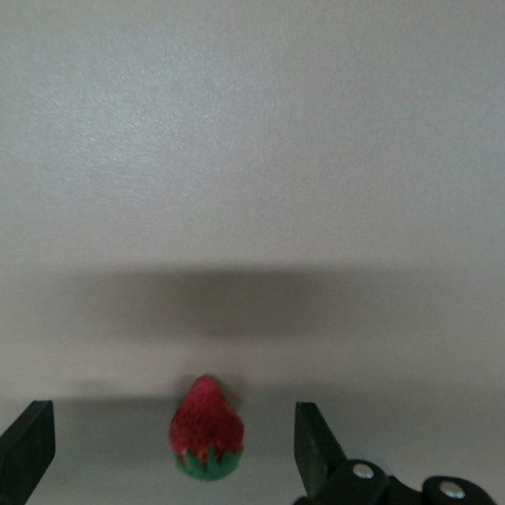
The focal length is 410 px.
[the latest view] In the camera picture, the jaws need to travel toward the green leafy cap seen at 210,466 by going down.
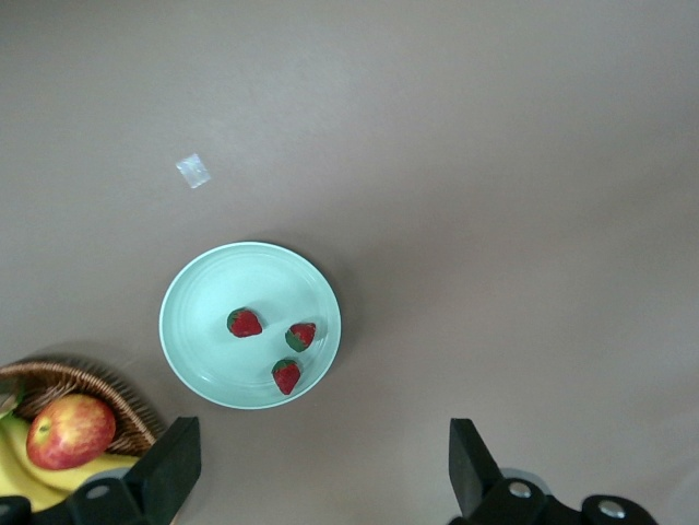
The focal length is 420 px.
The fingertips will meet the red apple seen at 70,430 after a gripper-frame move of eleven inches to the left, five inches down and ten inches forward.
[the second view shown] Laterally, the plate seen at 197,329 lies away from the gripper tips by seven inches to the left.
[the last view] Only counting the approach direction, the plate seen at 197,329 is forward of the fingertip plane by twelve inches.
